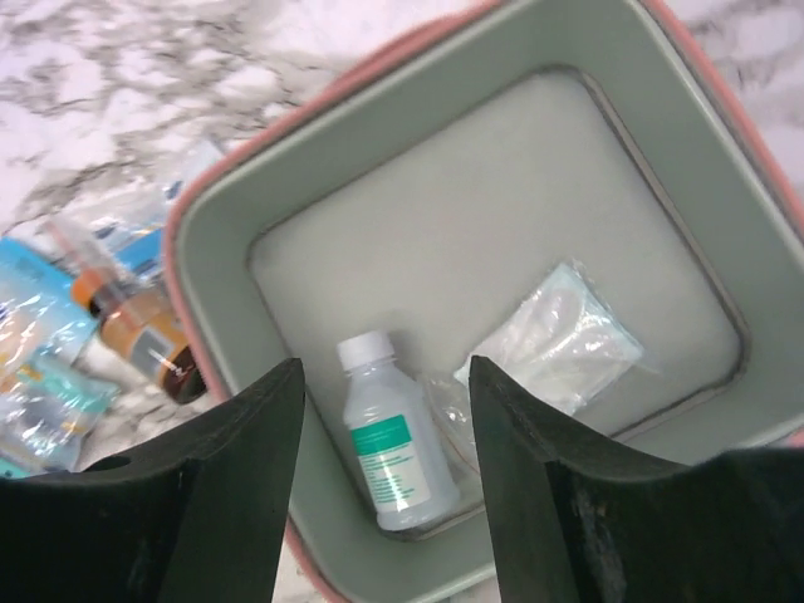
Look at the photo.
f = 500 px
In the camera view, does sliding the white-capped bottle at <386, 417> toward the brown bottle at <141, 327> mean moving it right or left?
left
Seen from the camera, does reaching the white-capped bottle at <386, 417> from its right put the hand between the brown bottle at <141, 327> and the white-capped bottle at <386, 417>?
no
